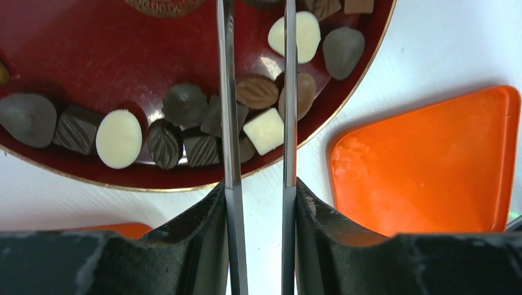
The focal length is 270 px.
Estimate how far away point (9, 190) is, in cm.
19.5
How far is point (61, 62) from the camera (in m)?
0.171
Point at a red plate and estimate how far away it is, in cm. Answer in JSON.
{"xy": [95, 53], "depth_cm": 17.2}
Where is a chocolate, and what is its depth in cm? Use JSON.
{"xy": [164, 139], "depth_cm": 18.5}
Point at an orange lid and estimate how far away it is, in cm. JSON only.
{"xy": [423, 164], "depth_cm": 24.9}
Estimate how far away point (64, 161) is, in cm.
17.4
